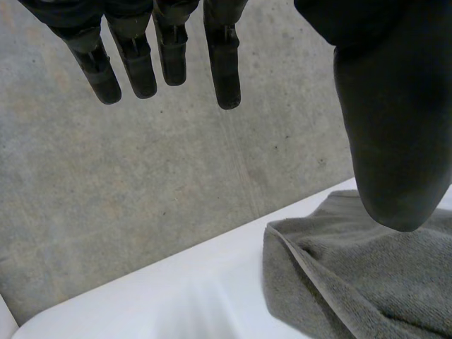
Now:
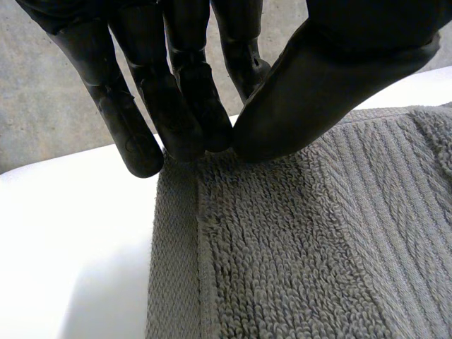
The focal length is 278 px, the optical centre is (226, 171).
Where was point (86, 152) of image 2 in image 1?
[95, 292]
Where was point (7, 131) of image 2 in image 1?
[27, 283]
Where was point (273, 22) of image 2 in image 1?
[253, 143]
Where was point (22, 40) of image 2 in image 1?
[38, 207]
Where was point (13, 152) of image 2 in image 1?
[32, 301]
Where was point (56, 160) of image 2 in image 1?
[68, 304]
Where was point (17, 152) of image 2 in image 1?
[36, 299]
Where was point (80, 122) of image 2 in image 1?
[89, 263]
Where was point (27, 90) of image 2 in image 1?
[43, 246]
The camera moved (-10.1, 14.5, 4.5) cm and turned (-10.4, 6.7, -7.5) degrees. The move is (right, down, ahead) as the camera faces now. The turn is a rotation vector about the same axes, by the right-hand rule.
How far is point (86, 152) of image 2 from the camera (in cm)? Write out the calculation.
Same point in image 1: (95, 292)
Lens distortion: small
Without the rotation = (95, 292) rotated by (10.4, -6.7, 7.5) degrees = (50, 222)
Disparity in y = 222 - 152 = 70 px
Pixels from centre = 222 - 171 = 51 px
Depth = (focal length * move down - pixels from centre * move ahead) / disparity = (278 * 14.5 - 51 * 4.5) / 70 = (4031 - 229.5) / 70 = 3801.5 / 70 = 54.3 cm
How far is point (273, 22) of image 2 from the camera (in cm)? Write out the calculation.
Same point in image 1: (253, 143)
Lens distortion: small
Without the rotation = (253, 143) rotated by (10.4, -6.7, 7.5) degrees = (228, 93)
Disparity in y = 93 - 22 = 71 px
Pixels from centre = 93 - 171 = -78 px
Depth = (focal length * move down - pixels from centre * move ahead) / disparity = (278 * 14.5 - (-78) * 4.5) / 71 = (4031 - (-351)) / 71 = 4382 / 71 = 61.7 cm
